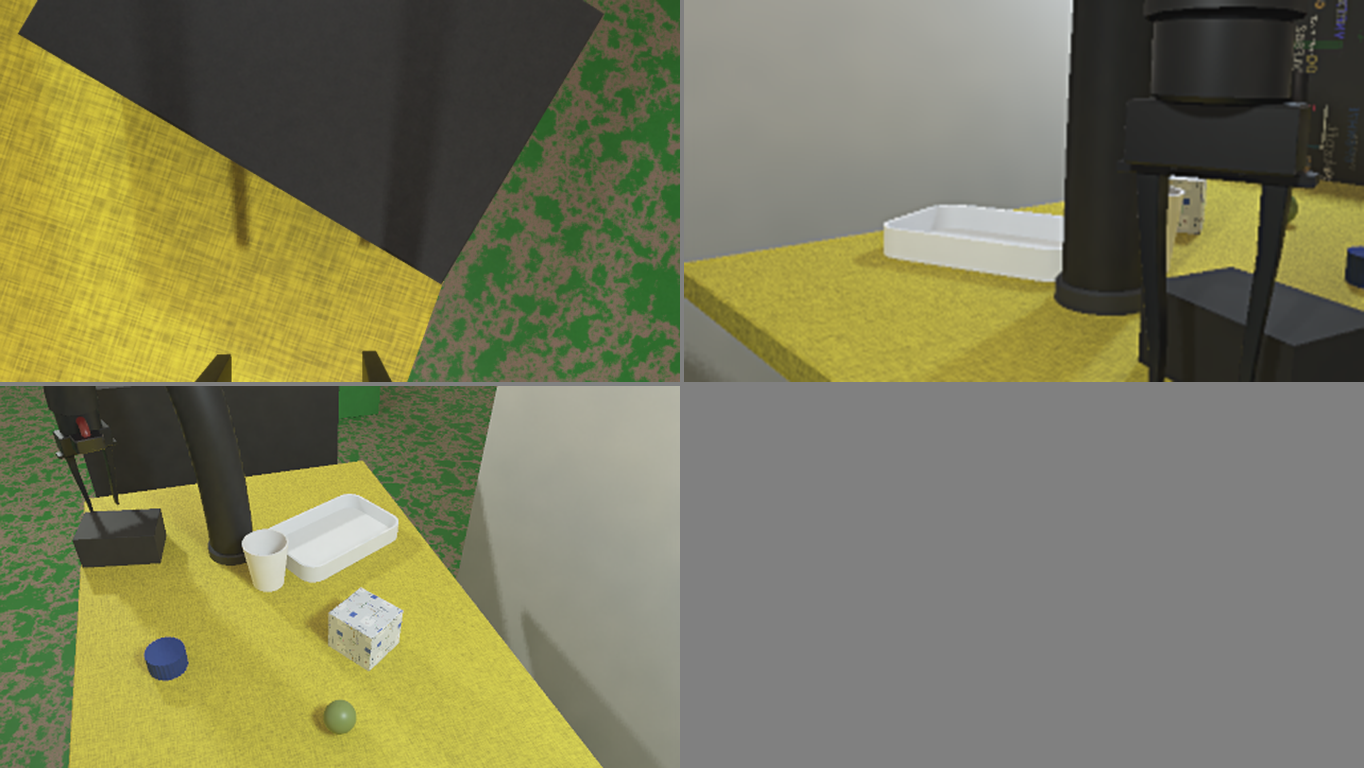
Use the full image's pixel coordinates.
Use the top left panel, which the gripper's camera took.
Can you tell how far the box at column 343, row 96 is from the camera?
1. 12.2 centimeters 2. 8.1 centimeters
1
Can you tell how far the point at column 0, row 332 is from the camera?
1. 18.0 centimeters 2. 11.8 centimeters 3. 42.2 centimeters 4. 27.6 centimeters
1
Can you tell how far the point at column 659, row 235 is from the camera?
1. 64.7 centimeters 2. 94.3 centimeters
2
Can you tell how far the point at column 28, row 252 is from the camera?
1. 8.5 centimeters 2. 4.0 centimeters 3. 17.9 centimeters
3
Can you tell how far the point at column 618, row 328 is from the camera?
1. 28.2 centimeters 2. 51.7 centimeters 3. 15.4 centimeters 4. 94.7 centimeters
4
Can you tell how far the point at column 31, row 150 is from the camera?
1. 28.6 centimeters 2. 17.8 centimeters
2
